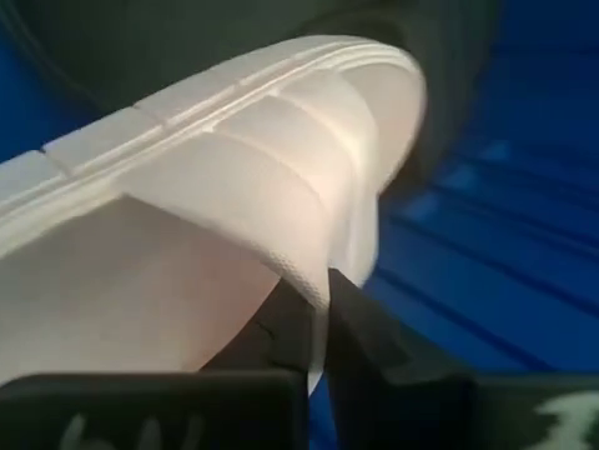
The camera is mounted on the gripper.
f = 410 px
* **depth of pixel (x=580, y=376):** 3.6 centimetres
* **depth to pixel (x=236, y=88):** 10.1 centimetres
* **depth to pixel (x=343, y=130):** 11.5 centimetres
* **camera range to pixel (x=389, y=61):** 12.6 centimetres
